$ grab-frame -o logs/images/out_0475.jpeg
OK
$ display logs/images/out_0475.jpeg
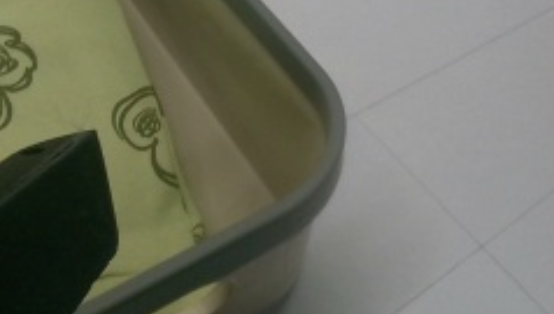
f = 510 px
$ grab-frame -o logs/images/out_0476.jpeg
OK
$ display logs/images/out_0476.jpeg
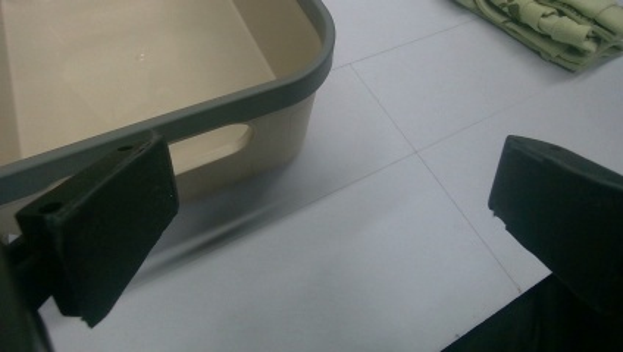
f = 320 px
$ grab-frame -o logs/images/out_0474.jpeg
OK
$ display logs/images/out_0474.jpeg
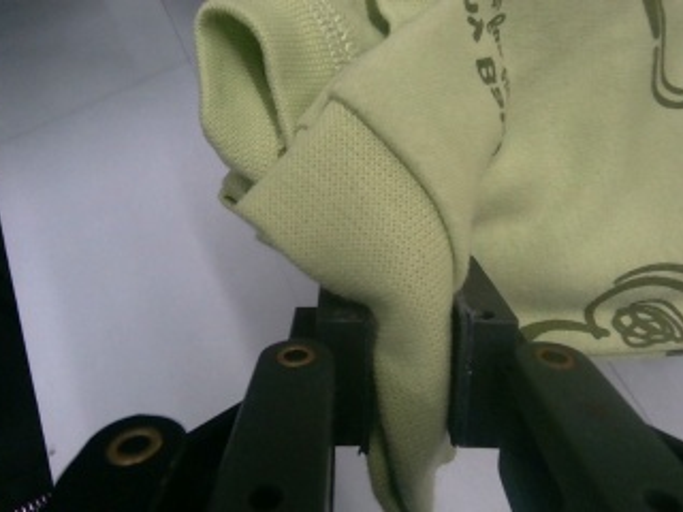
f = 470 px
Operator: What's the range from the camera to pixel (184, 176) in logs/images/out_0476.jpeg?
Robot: I'd say 16cm.
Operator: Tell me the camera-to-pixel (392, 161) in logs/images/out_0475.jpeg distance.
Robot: Pixel (392, 161) in logs/images/out_0475.jpeg sits about 24cm away.
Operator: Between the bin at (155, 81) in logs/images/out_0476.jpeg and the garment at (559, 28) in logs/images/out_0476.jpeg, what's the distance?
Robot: approx 32cm
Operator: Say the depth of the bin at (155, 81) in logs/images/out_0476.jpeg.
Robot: I'd estimate 23cm.
